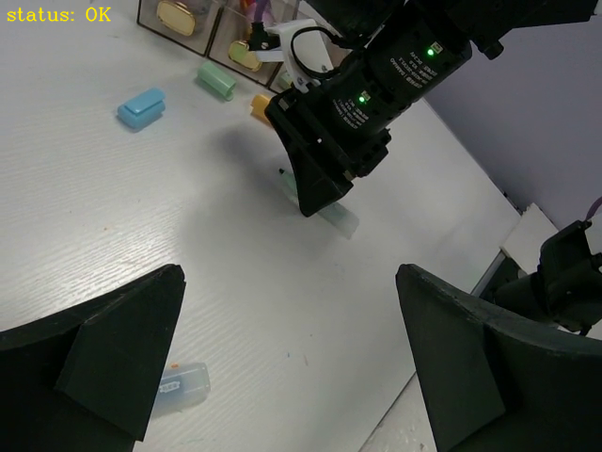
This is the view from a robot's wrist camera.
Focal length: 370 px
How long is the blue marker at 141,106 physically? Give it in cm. 4.5 centimeters
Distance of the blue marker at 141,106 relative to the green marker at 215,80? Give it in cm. 9.7 centimeters
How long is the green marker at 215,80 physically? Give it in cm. 4.1 centimeters
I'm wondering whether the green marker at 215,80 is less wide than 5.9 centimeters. yes
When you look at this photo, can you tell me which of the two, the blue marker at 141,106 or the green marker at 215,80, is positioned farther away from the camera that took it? the green marker
